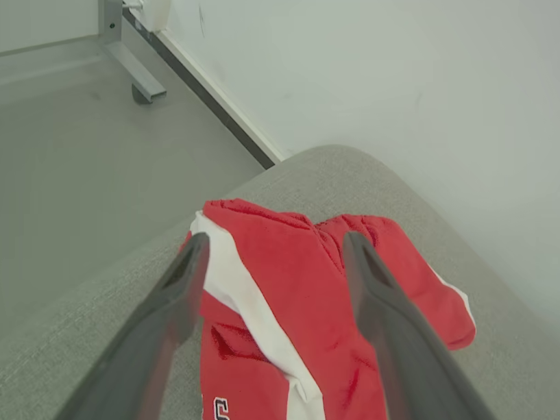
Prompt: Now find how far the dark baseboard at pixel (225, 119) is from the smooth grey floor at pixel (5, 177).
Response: It's about 40.4 cm.

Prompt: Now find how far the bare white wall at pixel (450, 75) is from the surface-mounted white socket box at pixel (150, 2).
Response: It's about 57.8 cm.

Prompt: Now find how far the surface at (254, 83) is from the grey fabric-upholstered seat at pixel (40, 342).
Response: It's about 53.2 cm.

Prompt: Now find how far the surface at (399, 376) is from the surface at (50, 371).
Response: It's about 23.3 cm.

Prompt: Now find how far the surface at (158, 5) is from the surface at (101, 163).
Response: It's about 33.2 cm.

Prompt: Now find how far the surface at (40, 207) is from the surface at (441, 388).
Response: It's about 62.5 cm.

